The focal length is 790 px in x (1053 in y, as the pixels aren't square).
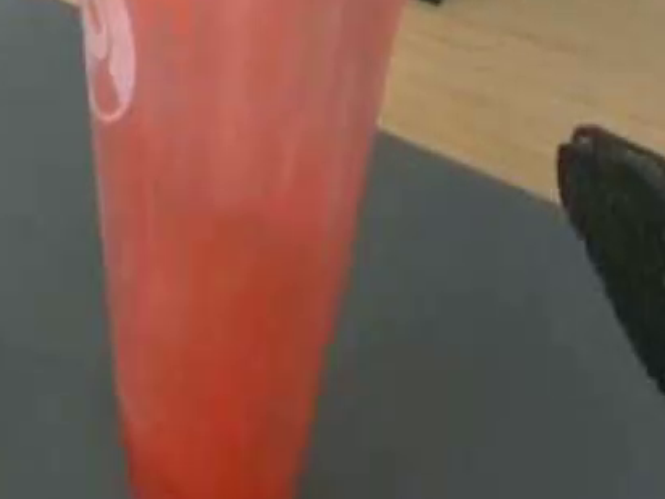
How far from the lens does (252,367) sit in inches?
7.53

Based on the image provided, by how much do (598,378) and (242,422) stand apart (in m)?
0.16

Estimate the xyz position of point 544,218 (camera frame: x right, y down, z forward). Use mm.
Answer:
(88, -11, 362)

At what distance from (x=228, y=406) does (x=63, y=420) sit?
8.3 cm

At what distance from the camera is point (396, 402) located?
28.3 centimetres

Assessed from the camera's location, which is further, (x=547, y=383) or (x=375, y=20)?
(x=547, y=383)

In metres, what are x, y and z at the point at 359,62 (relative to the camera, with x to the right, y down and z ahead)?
(0.005, -0.028, 0.157)

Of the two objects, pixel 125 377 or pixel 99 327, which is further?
pixel 99 327

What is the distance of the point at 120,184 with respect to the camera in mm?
171

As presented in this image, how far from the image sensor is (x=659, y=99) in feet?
1.47

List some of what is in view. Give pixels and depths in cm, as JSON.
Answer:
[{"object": "cup", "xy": [242, 102], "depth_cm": 14.9}]

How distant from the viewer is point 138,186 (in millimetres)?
167

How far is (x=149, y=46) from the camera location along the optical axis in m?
0.14

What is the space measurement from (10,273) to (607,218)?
22.8 cm

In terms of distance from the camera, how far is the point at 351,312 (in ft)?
1.00

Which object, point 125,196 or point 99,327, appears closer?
point 125,196

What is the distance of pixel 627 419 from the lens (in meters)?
0.30

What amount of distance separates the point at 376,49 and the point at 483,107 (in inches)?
10.41
